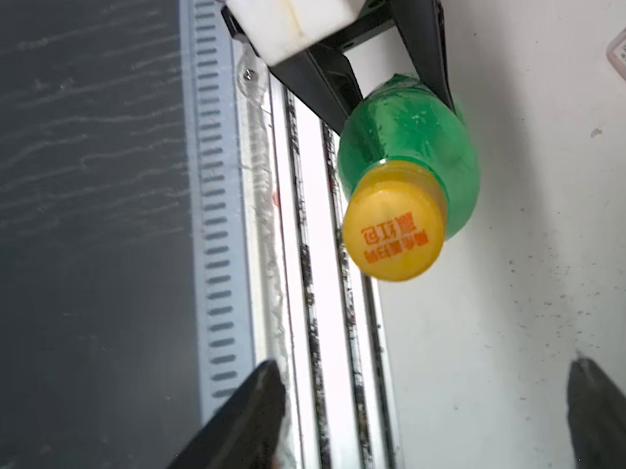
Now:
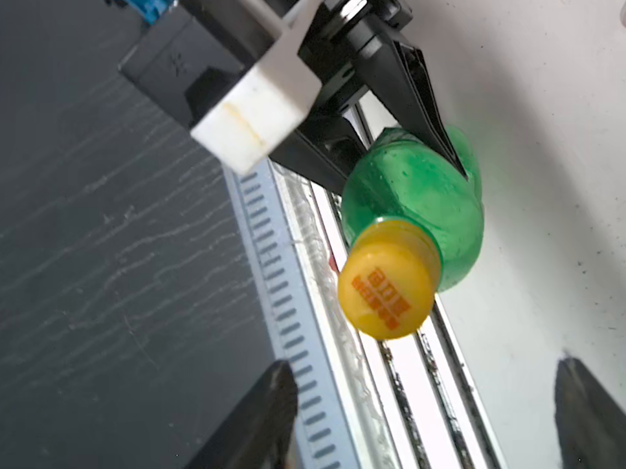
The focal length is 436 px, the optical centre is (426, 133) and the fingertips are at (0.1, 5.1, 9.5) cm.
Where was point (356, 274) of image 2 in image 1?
[367, 207]
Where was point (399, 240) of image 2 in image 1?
[417, 184]
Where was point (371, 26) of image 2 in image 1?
out of view
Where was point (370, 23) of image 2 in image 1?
out of view
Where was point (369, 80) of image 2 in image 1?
[398, 16]
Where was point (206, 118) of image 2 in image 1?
out of view
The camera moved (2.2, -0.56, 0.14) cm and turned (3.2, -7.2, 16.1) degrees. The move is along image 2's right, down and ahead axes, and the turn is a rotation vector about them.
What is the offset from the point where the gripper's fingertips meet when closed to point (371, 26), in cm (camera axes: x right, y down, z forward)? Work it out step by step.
In image 1: out of view, so can't triangulate
Depth: about 19.0 cm
Right of the camera: about -2.4 cm
Down from the camera: about -4.4 cm
From the fingertips = (right, down, depth) - fingertips = (-2.4, -4.4, 19.0) - (0.1, 5.1, 9.5) = (-2.5, -9.5, 9.5) cm
Would the fingertips close on that exact spot? no
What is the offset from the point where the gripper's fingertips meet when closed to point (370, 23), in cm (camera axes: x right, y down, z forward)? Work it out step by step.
In image 1: out of view, so can't triangulate
Depth: about 19.0 cm
Right of the camera: about -2.4 cm
Down from the camera: about -4.5 cm
From the fingertips = (right, down, depth) - fingertips = (-2.4, -4.5, 19.0) - (0.1, 5.1, 9.5) = (-2.5, -9.6, 9.5) cm
Would the fingertips close on that exact spot? no
